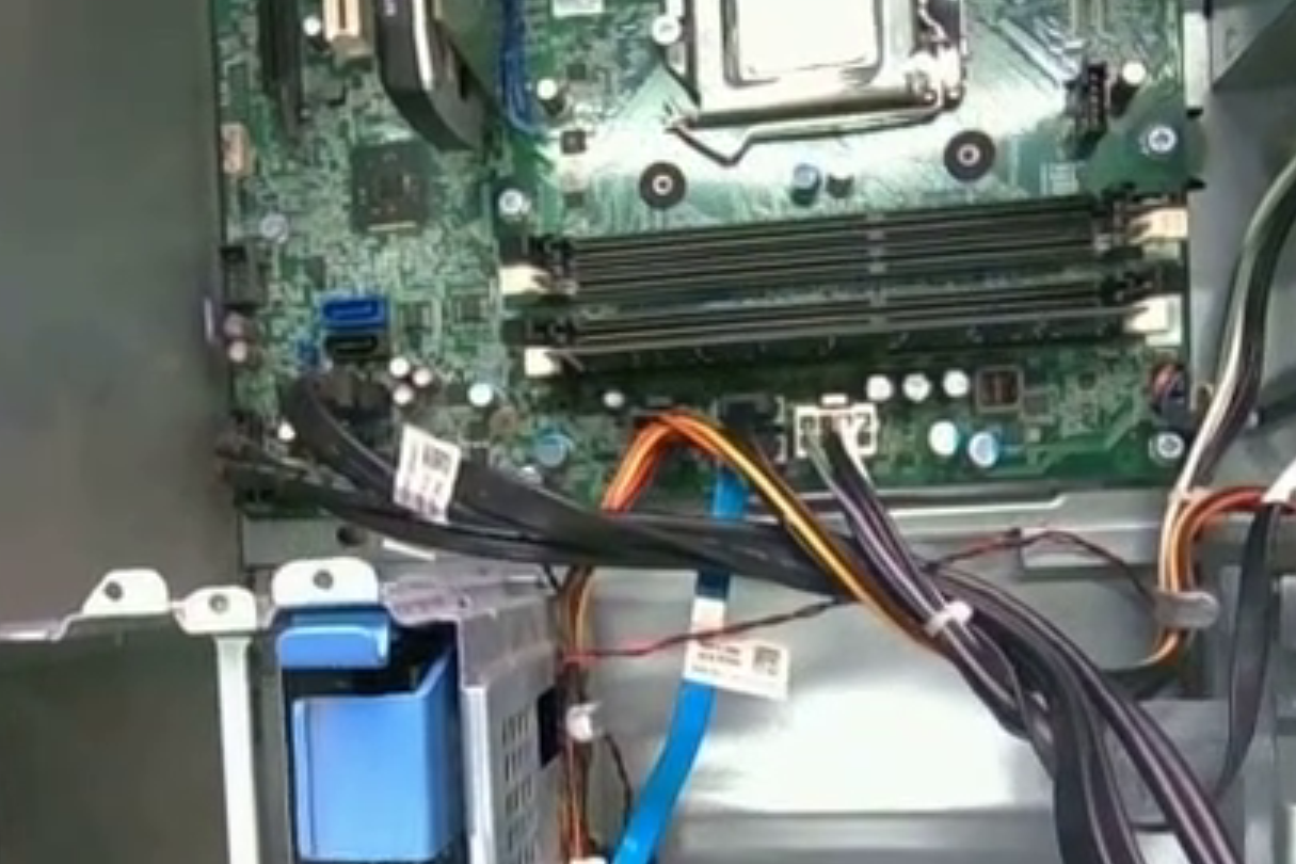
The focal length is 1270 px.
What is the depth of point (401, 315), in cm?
34.0
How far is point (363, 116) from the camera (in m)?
0.34
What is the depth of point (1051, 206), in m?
0.30
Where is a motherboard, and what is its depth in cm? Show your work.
Position in the image: (782, 126)
Opposite edges: (222, 158), (1198, 158)
Size in the image = 1198 - 222 = 976 px
Actual size ≈ 24.7 cm
Depth = focal length × actual size / size in the image = 1270 × 24.7 / 976 = 32.1 cm
